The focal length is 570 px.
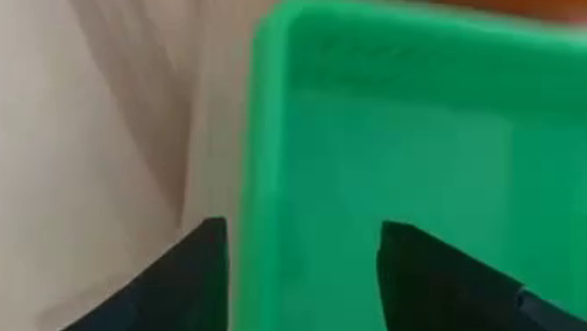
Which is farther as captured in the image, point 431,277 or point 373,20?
point 373,20

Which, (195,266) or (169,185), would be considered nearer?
(195,266)

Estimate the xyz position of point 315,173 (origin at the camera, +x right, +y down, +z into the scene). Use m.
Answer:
(0.007, 0.002, 0.187)

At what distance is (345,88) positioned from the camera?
181 millimetres

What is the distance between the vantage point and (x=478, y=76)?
17.1 centimetres

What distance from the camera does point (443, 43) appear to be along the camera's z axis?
147 millimetres

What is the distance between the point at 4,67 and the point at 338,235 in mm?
141

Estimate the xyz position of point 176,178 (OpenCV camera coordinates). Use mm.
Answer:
(-48, 5, 233)

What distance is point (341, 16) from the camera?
130 millimetres

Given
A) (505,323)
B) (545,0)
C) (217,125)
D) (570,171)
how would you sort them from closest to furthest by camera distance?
(505,323)
(545,0)
(217,125)
(570,171)

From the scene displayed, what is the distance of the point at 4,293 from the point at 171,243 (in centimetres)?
6.5

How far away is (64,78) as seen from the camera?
0.718 feet

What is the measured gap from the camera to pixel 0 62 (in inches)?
8.33

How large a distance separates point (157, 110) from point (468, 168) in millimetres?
122

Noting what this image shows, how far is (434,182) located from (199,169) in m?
0.081

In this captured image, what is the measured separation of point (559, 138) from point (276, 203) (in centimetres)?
14.1

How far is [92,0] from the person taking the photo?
0.222 m

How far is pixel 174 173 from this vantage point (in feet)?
0.764

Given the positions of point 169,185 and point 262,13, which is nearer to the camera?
point 262,13

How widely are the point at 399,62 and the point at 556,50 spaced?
4.0cm

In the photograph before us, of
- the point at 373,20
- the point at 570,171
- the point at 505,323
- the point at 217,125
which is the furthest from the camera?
the point at 570,171

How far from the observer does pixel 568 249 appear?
220 mm

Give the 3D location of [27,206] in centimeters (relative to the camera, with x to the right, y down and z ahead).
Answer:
(-10.3, 1.6, 21.5)
